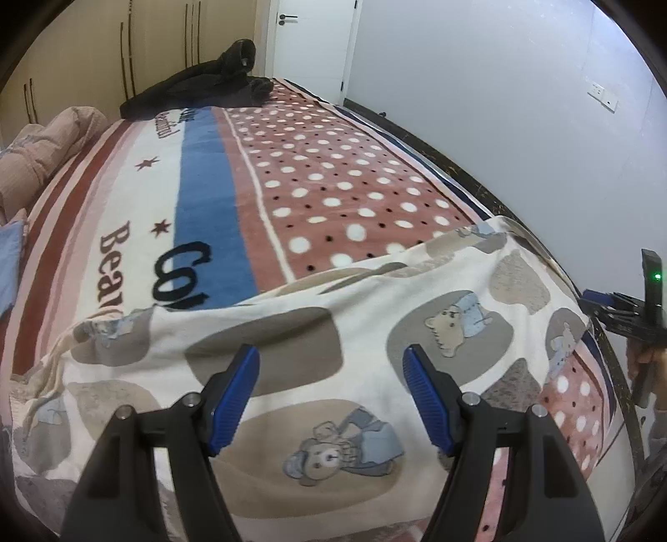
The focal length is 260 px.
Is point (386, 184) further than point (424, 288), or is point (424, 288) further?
point (386, 184)

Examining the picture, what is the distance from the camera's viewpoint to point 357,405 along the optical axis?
0.506 feet

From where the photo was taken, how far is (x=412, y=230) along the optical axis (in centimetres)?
26.7

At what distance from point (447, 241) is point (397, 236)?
2.28 inches

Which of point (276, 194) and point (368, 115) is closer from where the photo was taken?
point (276, 194)

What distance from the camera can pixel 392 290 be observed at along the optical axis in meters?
0.204

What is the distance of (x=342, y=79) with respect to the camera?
203.9cm

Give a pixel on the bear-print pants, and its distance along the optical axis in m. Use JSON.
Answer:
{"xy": [375, 317], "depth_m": 0.193}

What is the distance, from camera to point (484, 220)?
311mm

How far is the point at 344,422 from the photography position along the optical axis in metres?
0.147

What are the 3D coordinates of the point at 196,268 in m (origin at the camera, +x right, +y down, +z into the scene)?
(-0.129, -0.012, 0.219)

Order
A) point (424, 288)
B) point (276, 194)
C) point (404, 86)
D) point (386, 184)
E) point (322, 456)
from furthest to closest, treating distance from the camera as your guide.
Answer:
point (404, 86) → point (386, 184) → point (276, 194) → point (424, 288) → point (322, 456)

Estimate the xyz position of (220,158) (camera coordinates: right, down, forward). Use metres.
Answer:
(-0.178, -0.197, 0.350)

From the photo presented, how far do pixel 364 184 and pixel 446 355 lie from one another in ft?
0.782

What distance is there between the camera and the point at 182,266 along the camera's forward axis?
22.0 cm

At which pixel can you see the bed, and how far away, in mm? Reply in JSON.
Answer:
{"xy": [333, 175], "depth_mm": 329}

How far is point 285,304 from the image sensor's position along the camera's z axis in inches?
6.89

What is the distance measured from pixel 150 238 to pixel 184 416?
0.842 ft

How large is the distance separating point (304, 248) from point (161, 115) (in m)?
0.757
